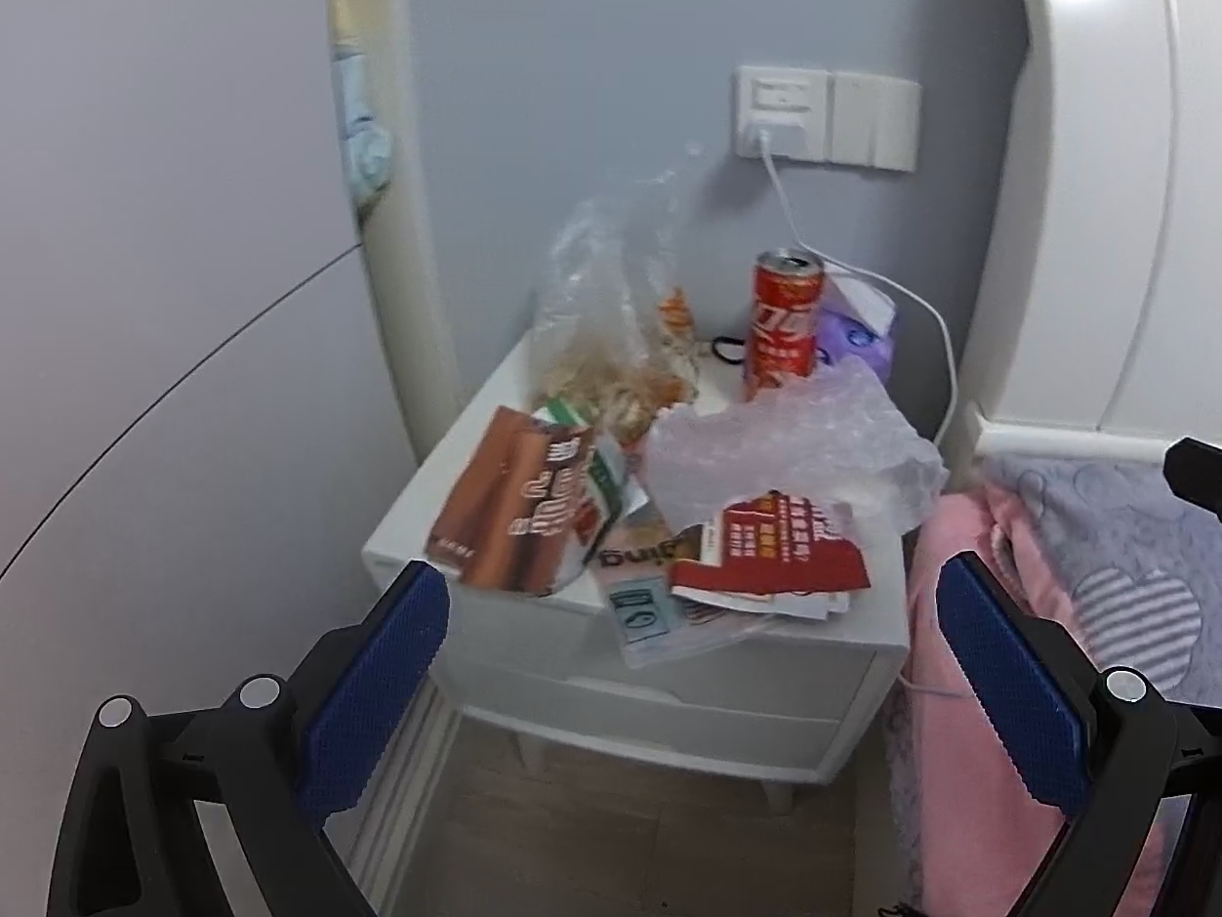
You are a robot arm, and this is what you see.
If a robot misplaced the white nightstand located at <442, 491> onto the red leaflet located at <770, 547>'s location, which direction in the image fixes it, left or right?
left

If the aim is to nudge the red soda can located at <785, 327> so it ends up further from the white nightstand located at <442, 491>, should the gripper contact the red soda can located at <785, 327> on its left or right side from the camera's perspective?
left

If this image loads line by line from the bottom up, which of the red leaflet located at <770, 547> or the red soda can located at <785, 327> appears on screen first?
the red leaflet

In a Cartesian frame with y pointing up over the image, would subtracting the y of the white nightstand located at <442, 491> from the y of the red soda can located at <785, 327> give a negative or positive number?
positive

